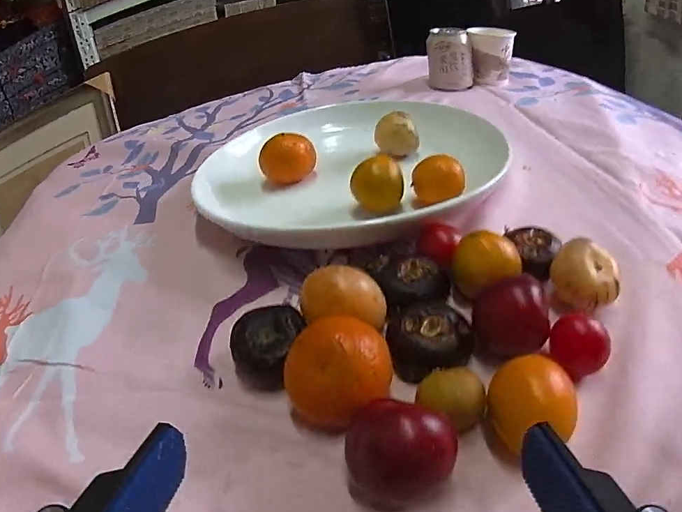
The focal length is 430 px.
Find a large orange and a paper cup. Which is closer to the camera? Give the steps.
Large orange: at (337, 366), depth: about 16.4 cm
Paper cup: at (491, 44), depth: about 49.9 cm
Comparison: 16.4 < 49.9
Closer: large orange
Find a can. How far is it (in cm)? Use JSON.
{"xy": [449, 48], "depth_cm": 50.1}
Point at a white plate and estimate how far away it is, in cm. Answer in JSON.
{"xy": [317, 211], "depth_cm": 30.8}
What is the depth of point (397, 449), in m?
0.134
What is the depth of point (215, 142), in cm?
49.5
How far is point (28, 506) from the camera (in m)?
0.151
